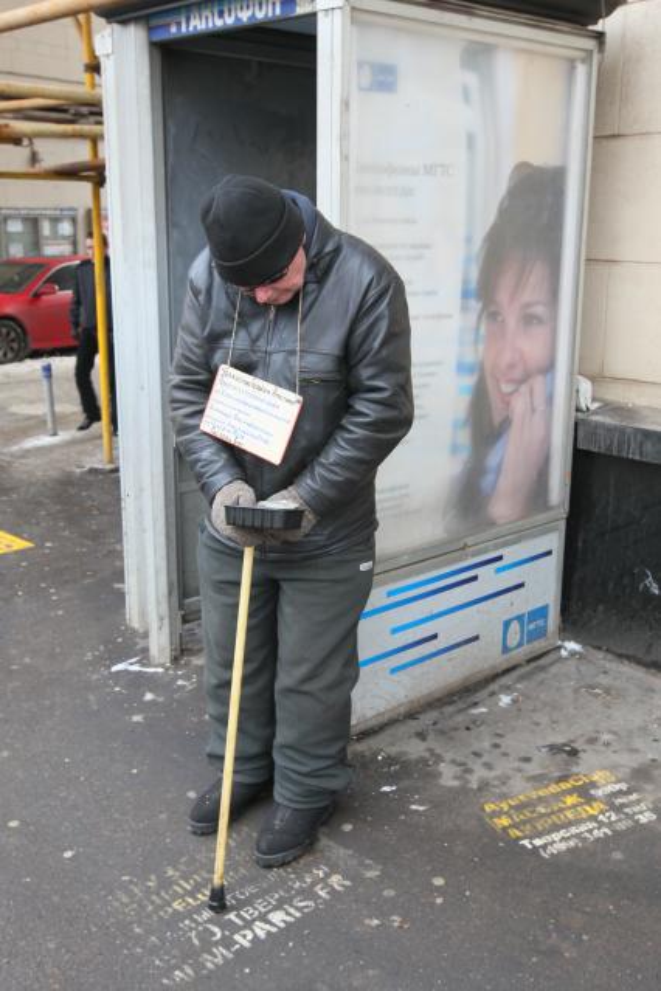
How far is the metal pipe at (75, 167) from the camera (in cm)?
657.0
